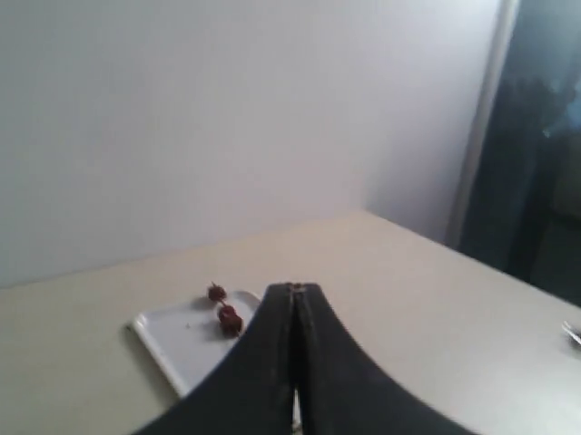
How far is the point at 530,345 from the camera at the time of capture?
2.302ft

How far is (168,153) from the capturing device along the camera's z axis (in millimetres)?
752

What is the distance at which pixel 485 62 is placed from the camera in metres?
1.289

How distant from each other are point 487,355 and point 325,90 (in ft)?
1.876

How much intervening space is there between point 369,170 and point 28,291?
77.1 cm

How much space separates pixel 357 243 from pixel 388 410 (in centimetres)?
94.7

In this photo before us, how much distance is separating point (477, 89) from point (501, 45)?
0.134 m

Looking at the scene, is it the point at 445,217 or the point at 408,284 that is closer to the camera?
the point at 408,284

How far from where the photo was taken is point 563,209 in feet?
6.598

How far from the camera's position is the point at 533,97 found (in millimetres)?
1565

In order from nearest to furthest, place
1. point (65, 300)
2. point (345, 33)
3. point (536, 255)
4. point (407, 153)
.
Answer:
1. point (65, 300)
2. point (345, 33)
3. point (407, 153)
4. point (536, 255)

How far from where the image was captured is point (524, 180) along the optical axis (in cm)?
174.9

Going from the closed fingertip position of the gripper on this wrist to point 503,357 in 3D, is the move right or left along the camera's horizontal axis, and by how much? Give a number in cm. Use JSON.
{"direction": "right", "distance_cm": 31.2}

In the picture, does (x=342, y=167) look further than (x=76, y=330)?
Yes

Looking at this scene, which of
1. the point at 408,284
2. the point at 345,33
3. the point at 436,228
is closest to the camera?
the point at 408,284

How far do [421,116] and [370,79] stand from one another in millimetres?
252

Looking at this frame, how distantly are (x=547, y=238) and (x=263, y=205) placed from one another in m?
1.702

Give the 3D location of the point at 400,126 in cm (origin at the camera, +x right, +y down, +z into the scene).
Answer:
(28.5, -18.1, 114.2)

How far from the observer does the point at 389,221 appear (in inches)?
45.81

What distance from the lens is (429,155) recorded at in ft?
4.217

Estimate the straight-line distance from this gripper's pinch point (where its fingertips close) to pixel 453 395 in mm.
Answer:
540

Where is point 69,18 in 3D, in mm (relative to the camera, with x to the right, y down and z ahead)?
(-289, -235, 594)

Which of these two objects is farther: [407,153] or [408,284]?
[407,153]

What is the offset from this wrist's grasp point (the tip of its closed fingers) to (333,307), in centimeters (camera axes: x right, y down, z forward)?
(7.0, 14.7, 60.2)

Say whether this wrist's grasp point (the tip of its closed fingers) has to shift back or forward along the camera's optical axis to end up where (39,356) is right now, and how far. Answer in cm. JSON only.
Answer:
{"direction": "forward", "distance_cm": 41.4}

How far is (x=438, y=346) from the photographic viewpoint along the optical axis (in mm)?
661

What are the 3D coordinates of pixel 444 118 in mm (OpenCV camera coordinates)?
(438, -223, 1267)
